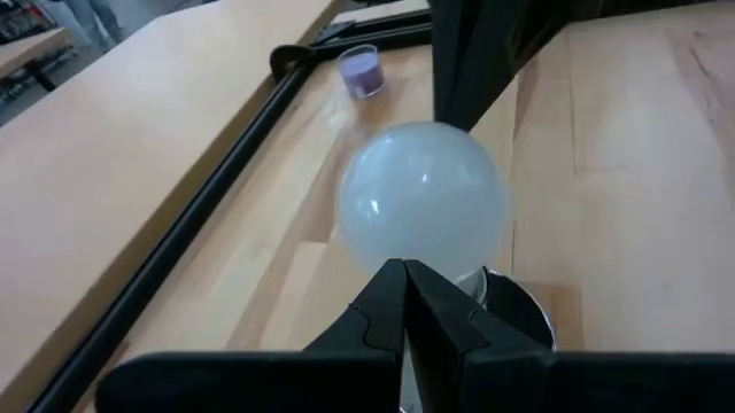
> What gripper opening do I need for the small purple cup (cm)?
5 cm
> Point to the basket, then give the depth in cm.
basket not visible
> Give the pixel coordinates of a globe.
column 424, row 195
